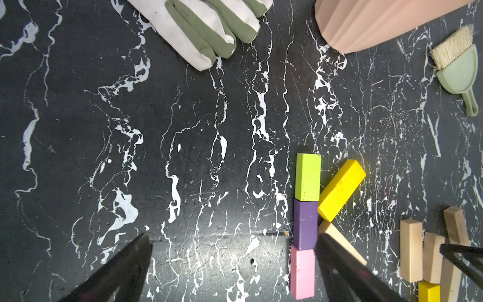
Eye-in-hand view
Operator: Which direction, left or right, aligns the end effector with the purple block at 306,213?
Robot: right
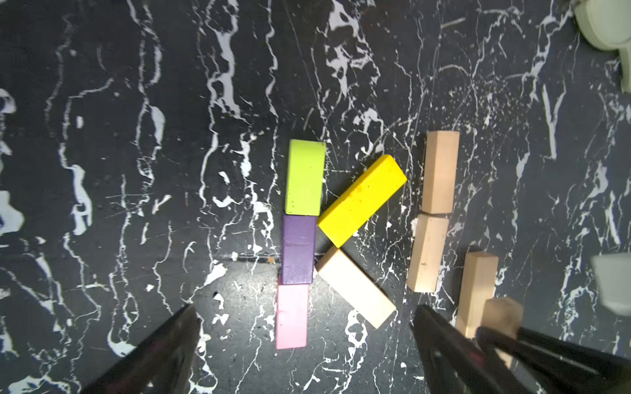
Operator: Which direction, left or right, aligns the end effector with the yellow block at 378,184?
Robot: right
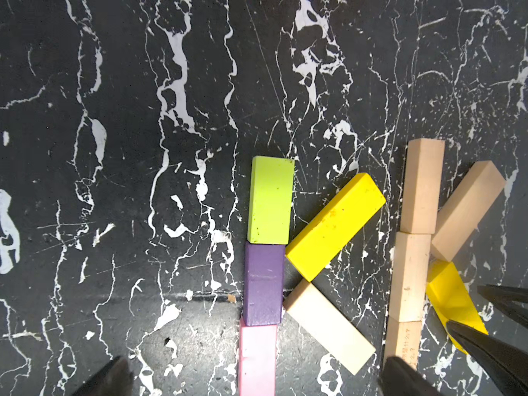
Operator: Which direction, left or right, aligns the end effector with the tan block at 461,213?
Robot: right
